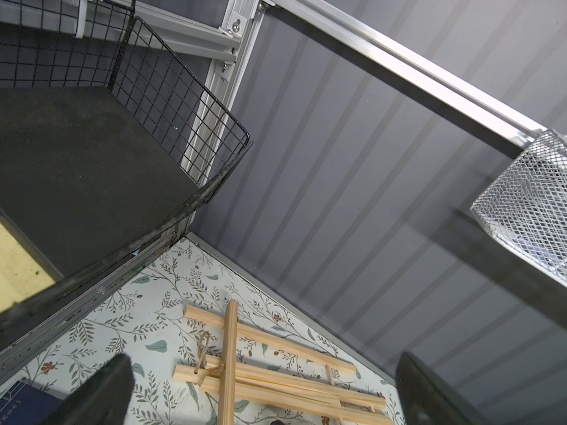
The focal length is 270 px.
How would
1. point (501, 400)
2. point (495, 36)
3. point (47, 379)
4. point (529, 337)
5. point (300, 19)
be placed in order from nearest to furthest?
point (47, 379) < point (495, 36) < point (300, 19) < point (529, 337) < point (501, 400)

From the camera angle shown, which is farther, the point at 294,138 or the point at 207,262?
the point at 207,262

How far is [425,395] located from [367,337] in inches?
22.10

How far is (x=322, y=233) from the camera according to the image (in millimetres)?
536

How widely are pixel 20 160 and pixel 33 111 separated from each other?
0.156ft

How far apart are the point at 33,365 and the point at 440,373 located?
0.681m

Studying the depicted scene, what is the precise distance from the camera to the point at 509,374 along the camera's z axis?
517mm

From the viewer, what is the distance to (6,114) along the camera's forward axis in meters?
0.167

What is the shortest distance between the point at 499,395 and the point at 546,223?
40.3cm

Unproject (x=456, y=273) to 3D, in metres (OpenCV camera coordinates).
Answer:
(0.291, 0.098, 0.483)

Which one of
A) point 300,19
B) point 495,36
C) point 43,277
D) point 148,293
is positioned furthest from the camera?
point 148,293

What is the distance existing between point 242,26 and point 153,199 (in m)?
0.323

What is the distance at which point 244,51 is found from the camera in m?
0.438

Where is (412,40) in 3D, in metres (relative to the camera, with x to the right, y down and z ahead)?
(0.173, -0.218, 0.380)

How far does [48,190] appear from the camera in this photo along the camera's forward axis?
0.156 m

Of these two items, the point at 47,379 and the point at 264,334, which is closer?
the point at 47,379

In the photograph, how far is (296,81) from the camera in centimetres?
45.0

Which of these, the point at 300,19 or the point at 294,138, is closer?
the point at 300,19

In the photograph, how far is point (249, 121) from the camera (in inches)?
19.63

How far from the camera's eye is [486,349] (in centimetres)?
51.4

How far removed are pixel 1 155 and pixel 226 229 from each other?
46.6cm

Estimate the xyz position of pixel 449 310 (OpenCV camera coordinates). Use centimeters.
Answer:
(29.5, 16.5, 51.0)

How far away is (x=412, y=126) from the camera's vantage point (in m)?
0.424
